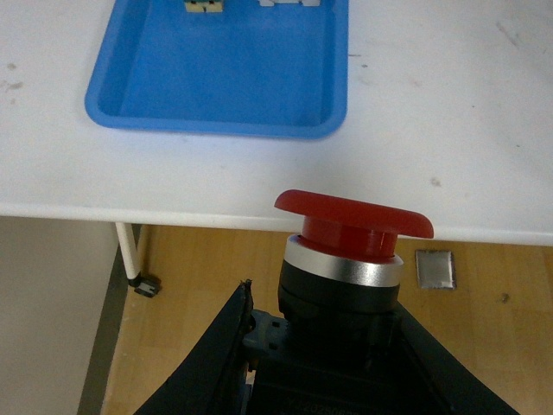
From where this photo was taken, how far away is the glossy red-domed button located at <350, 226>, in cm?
7.8 cm.
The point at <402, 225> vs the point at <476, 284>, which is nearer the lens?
The point at <402, 225>.
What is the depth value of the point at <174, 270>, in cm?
118.7 cm.
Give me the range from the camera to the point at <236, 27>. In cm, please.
43.7 cm.
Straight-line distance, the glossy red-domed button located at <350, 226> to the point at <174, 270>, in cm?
118.5 cm.
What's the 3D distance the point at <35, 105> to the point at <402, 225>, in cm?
47.0 cm.
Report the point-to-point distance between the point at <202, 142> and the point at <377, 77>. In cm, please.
21.8 cm.
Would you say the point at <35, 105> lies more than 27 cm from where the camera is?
Yes.
